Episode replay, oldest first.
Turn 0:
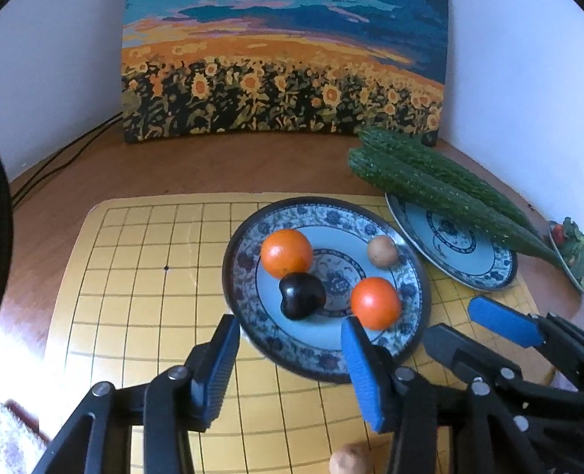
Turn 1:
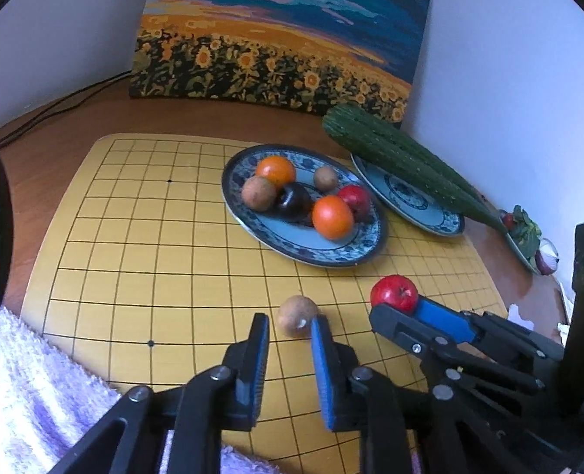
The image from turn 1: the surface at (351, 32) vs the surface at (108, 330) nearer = surface at (108, 330)
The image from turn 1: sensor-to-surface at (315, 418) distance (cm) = 12
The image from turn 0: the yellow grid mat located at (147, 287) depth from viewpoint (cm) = 16
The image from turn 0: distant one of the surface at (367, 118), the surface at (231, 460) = surface at (367, 118)
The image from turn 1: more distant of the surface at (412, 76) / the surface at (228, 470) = surface at (412, 76)
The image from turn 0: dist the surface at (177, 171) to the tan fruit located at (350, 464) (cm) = 29
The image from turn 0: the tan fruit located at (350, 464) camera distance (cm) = 9
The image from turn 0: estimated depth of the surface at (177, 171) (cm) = 25
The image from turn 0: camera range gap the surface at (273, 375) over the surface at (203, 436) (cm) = 3
